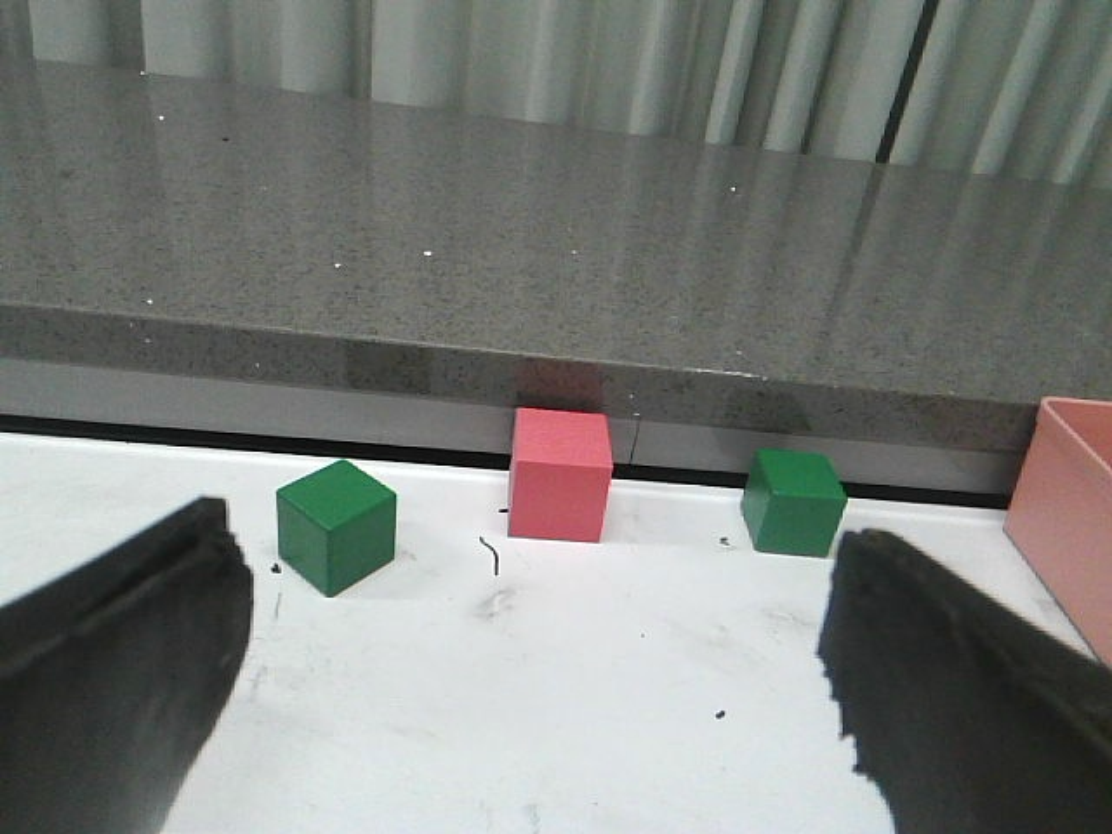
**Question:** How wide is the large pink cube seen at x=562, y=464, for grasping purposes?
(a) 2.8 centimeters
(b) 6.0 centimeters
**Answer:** b

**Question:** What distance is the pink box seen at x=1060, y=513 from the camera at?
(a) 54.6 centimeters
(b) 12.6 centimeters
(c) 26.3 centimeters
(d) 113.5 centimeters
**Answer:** a

